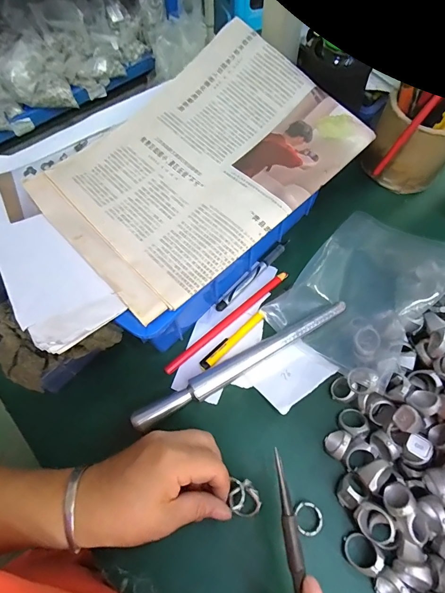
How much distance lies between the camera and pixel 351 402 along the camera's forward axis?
0.325m

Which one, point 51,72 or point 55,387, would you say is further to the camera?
point 51,72

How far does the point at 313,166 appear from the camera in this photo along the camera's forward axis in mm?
322

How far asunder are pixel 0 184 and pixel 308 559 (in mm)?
437

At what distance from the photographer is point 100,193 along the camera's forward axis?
1.059 feet

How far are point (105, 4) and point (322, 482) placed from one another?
180.5 cm

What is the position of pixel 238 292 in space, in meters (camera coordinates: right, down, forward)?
(0.018, -0.005, 0.380)

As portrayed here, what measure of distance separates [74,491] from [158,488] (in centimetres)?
6.0

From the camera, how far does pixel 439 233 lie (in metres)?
0.412

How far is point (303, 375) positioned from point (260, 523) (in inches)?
5.19

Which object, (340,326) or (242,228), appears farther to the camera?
(340,326)

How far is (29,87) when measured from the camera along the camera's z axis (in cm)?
140.4

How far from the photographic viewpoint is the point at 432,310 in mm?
337

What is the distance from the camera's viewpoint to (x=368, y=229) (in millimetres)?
421

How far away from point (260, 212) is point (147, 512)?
0.247 m

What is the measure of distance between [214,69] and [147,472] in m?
0.375

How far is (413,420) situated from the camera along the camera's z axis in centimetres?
28.2

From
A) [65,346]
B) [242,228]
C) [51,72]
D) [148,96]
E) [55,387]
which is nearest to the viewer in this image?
[65,346]

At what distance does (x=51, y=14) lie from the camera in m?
1.314

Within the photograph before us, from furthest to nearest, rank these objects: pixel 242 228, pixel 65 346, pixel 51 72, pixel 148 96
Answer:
pixel 51 72
pixel 148 96
pixel 242 228
pixel 65 346

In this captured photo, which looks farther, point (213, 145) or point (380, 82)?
point (380, 82)

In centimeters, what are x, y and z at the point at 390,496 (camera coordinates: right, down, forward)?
(13.4, 16.0, 27.4)

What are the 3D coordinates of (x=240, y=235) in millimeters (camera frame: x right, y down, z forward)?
(15, -52, 295)
